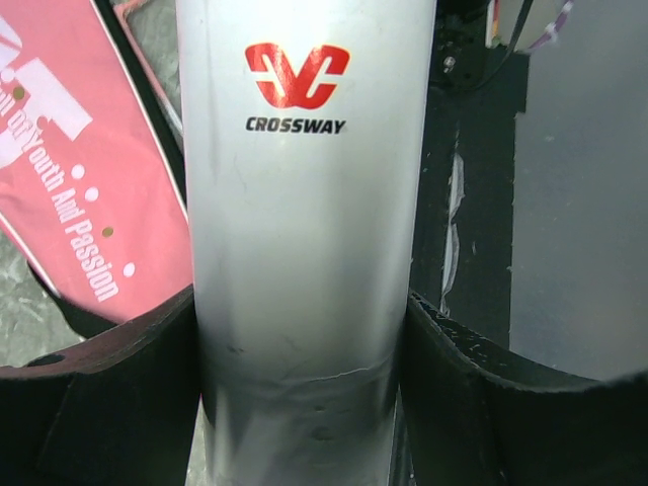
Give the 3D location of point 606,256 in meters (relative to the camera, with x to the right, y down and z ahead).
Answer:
(0.234, 0.009, 0.322)

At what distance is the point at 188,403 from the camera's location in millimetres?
112

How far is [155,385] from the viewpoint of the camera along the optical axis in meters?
0.090

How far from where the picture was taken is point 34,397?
0.052 metres

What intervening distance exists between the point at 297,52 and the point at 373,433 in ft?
0.328

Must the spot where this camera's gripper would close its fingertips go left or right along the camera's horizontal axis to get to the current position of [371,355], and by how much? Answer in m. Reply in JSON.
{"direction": "right", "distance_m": 0.018}

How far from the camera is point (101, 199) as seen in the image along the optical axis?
314 millimetres

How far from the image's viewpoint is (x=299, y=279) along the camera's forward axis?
0.089 meters

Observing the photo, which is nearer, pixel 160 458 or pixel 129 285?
pixel 160 458

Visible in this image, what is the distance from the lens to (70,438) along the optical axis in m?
0.061

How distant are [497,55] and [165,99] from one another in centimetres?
31.2

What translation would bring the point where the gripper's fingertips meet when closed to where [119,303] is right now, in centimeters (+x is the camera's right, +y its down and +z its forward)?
(-14.0, 2.4, 13.3)

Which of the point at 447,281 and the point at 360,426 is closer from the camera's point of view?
the point at 360,426

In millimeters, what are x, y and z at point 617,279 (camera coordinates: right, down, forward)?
(239, 28, 317)

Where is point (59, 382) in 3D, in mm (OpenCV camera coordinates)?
(-39, 20, 58)

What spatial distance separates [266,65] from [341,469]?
0.104m

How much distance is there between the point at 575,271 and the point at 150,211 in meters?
0.342

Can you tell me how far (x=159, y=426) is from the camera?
9.2cm

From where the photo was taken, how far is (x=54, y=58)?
33.7 cm

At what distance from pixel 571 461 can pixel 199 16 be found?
0.096m

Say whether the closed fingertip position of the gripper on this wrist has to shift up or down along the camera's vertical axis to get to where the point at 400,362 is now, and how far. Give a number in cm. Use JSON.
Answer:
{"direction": "down", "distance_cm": 1.8}

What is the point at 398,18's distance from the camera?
80 mm

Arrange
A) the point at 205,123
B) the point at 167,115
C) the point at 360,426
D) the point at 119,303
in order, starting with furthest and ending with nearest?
the point at 167,115
the point at 119,303
the point at 360,426
the point at 205,123

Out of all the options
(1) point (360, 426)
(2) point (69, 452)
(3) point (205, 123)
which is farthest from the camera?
(1) point (360, 426)

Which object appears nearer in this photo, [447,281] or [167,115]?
[447,281]

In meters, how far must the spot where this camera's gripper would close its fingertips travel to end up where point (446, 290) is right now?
0.198

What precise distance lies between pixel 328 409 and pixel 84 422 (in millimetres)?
57
